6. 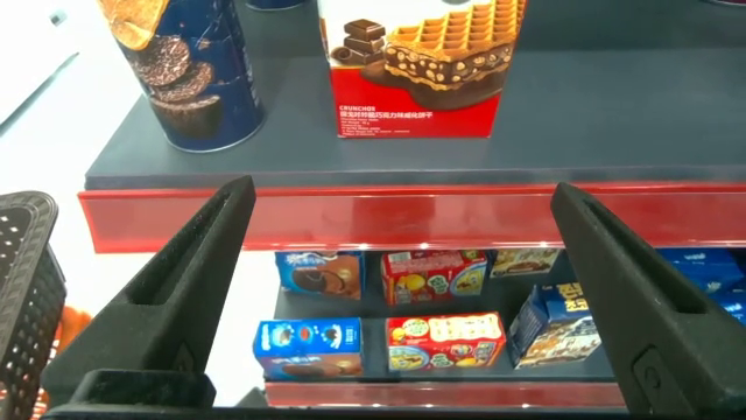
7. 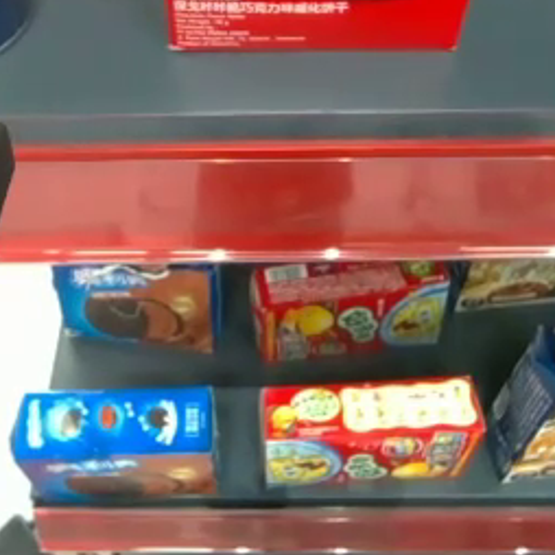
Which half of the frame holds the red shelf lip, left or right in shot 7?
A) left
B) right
A
